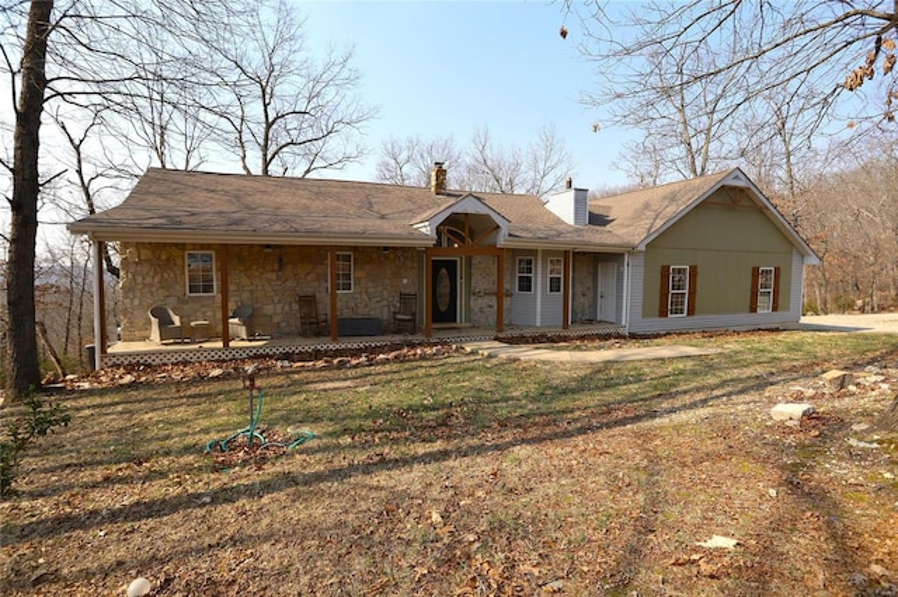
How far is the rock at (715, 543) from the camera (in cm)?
316.0
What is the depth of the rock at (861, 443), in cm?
456.1
